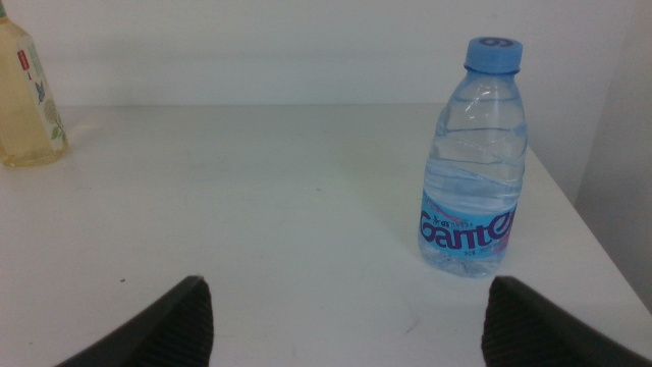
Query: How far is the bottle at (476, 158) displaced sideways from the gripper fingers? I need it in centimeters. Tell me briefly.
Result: Taken left-right from the claw, the bottle at (476, 158) is located 8.8 cm right.
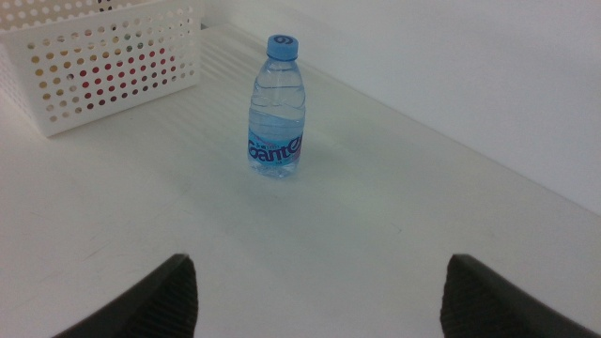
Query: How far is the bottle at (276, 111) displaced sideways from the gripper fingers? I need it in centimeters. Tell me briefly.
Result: Taken left-right from the claw, the bottle at (276, 111) is located 3.4 cm left.
